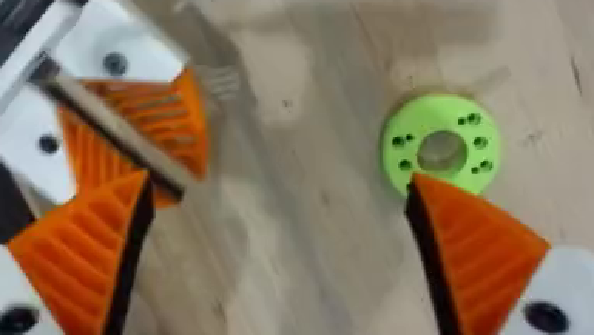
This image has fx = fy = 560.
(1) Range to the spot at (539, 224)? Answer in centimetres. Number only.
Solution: 47.5
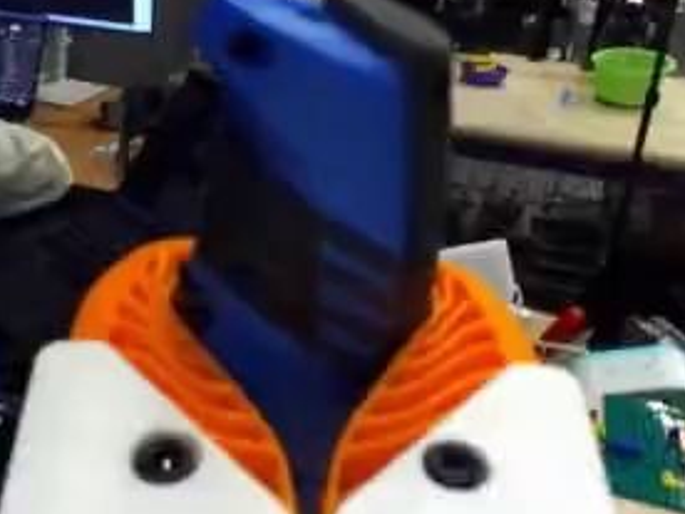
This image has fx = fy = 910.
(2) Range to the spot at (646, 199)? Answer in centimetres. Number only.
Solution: 273.7
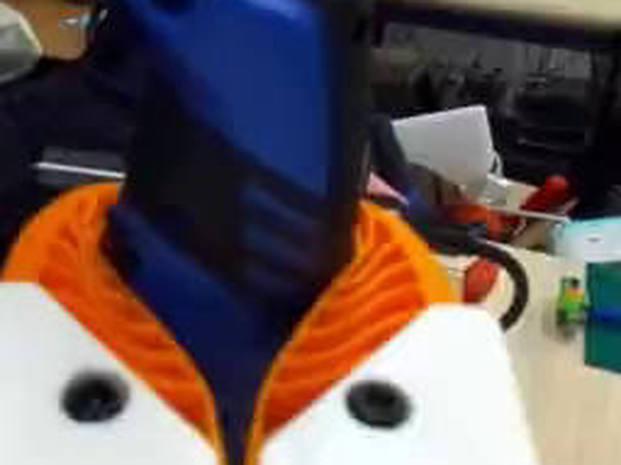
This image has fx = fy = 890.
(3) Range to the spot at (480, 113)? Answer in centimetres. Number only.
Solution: 113.6
